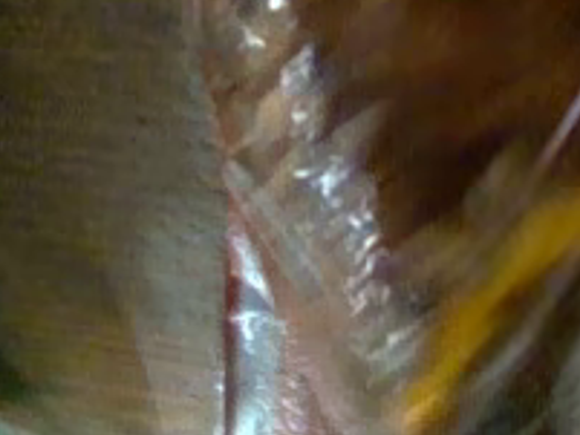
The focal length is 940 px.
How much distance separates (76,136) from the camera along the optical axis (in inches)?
4.14

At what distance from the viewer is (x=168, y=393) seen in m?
0.120

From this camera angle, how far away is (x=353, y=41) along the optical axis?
7.0 cm

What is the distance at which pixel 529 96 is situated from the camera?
2.67 inches

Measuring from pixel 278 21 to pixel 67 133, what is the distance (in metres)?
0.041

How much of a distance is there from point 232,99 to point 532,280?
0.097ft

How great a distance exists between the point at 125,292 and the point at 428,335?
0.049 m

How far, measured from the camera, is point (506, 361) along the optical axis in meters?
0.075

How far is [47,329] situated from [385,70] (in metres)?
0.070

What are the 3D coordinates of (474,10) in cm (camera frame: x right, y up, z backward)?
(1.4, 1.5, -6.7)

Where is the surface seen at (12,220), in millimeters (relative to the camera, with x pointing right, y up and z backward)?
(-32, 0, -117)

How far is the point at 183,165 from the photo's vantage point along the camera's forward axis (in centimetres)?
10.0

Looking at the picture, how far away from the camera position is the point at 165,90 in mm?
96

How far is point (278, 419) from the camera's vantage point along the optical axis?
0.110 metres

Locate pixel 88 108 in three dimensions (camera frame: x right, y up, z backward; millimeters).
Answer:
(-21, 12, -102)

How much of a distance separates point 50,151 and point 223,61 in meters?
0.035

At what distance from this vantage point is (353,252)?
0.247ft
